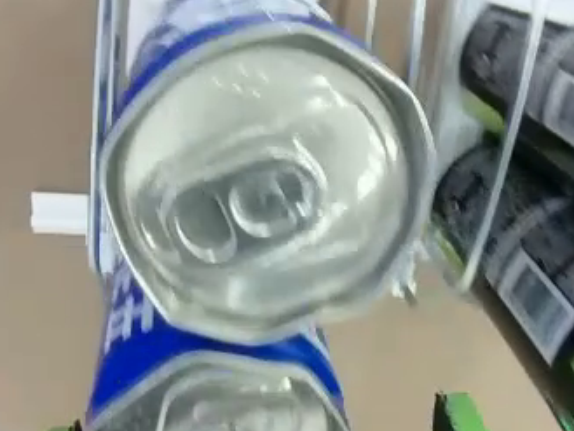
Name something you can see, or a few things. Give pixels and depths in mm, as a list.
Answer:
- blue can (267, 173): 93 mm

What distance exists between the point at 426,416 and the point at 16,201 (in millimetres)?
230

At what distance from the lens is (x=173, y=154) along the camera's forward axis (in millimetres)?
90

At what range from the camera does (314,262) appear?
99mm

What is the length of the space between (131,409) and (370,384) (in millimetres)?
214

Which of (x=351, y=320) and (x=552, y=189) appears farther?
(x=351, y=320)

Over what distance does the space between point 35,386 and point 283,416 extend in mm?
205

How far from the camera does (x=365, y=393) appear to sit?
305 mm

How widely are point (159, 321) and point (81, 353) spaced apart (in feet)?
0.575

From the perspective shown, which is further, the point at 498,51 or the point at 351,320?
the point at 351,320

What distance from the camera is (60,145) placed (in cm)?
22.8

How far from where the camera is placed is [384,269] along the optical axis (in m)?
0.102

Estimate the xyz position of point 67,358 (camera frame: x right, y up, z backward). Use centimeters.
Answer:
(-10.0, -6.5, -27.1)

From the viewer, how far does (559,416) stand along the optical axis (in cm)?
15.8

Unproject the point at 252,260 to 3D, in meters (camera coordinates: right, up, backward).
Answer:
(-0.005, -0.007, -0.097)

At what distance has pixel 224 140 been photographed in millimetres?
91

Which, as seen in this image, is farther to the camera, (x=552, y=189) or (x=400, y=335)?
(x=400, y=335)

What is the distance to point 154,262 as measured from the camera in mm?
94
